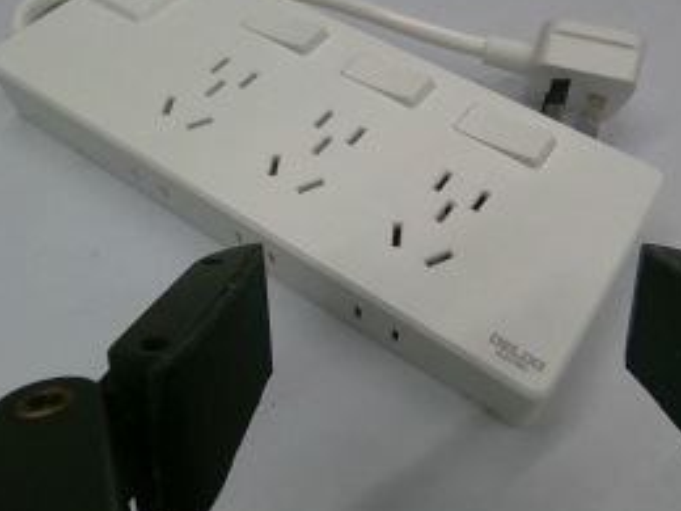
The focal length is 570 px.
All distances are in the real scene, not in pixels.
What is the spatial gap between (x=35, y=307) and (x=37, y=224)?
3.2 cm

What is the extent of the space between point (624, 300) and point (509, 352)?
0.185ft

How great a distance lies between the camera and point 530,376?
133 mm

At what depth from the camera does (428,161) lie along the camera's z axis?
0.171 meters

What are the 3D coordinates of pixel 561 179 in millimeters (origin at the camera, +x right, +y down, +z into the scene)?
(66, -23, 163)

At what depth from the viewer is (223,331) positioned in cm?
8.4

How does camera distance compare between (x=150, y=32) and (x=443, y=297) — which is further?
(x=150, y=32)

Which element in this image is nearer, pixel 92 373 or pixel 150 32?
pixel 92 373

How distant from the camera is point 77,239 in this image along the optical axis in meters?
0.198

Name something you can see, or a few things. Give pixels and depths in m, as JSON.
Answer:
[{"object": "strip", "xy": [357, 161], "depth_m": 0.173}, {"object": "plug", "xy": [585, 64], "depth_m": 0.179}]

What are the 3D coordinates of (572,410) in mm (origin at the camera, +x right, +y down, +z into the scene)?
(65, 43, 151)

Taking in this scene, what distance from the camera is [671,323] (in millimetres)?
86

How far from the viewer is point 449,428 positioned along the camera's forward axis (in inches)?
5.99

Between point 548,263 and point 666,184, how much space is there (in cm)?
7.5

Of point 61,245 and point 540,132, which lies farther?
point 61,245

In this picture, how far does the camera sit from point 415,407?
0.513 feet

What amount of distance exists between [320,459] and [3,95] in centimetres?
18.8

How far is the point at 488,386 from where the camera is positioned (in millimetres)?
141
